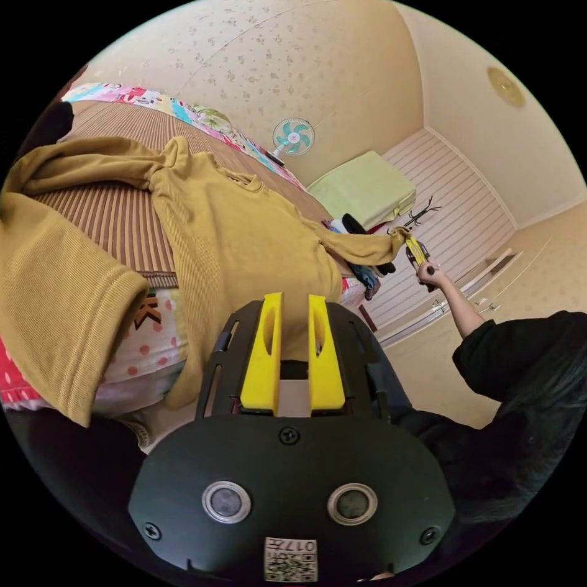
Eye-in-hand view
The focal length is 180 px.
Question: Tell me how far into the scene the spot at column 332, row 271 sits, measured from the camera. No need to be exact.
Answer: 16 in

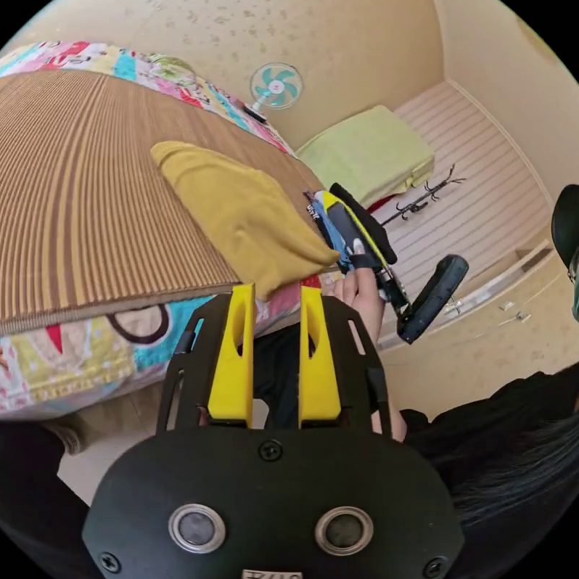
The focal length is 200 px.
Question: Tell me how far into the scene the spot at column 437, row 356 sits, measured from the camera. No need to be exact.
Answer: 42 in

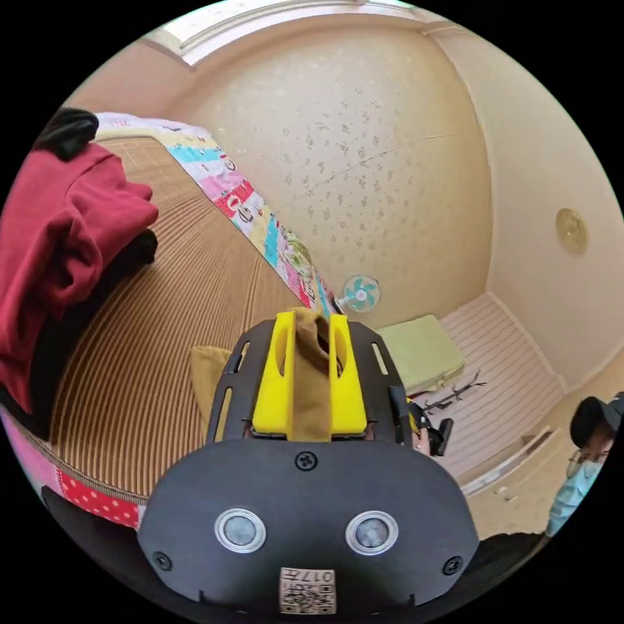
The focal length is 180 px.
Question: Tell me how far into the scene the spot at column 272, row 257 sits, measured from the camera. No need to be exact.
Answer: 37 in

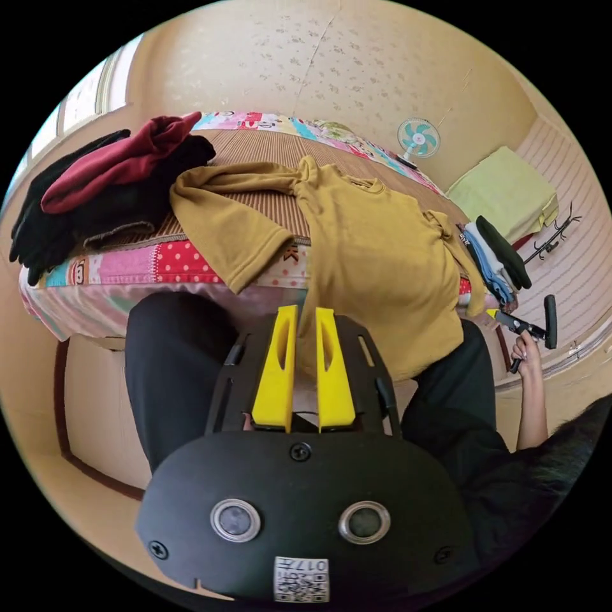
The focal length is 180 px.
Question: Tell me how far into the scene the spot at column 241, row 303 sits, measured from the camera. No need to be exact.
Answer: 11 in

